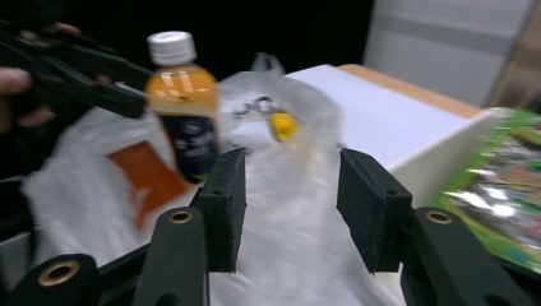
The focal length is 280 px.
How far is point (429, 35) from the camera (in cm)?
132.4
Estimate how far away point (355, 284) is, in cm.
21.6
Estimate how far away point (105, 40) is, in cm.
102.6
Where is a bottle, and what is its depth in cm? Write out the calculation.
Position in the image: (181, 89)
Opposite edges: (159, 116), (217, 89)
Size in the image = √((217 - 159)² + (116 - 89)²) = 64 px
True size ≈ 5.3 cm
Depth = focal length · true size / size in the image = 280 · 5.3 / 64 = 23.2 cm
